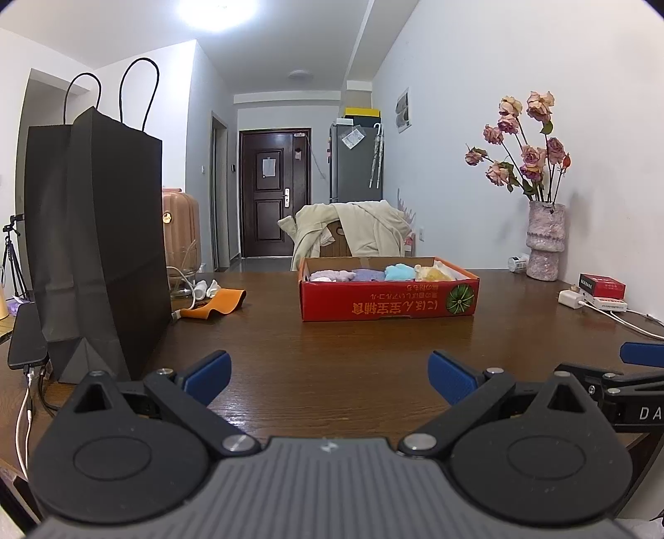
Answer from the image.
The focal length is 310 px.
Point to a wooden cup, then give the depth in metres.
I don't see any wooden cup in this image.

Where in the image can you see a red cardboard box?
(390, 302)

Compute the norm of the vector from the spot at (179, 263) to the spot at (297, 314). Use a full sentence.
Taking depth into account, the spot at (179, 263) and the spot at (297, 314) are 0.32 m apart.

Range to the tall black paper bag? Use a full sentence.
The estimated depth of the tall black paper bag from the camera is 0.25 m.

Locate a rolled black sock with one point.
I can't see the rolled black sock here.

depth of the spot at (106, 106)
Use a full sentence.
The spot at (106, 106) lies at roughly 2.23 m from the camera.

